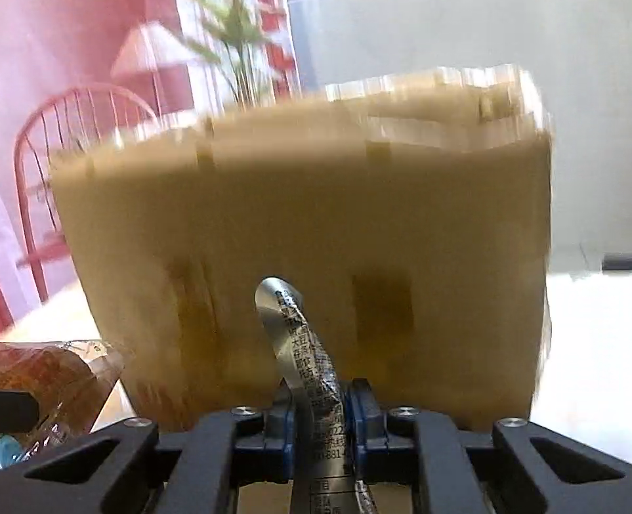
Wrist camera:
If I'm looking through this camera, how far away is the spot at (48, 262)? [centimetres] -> 105.4 centimetres.
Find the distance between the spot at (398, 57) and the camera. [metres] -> 1.563 metres.
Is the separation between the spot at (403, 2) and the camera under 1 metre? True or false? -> False.
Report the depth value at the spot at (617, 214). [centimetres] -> 150.3 centimetres.
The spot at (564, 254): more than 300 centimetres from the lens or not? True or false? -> False.
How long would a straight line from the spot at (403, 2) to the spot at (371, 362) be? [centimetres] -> 156.3 centimetres.
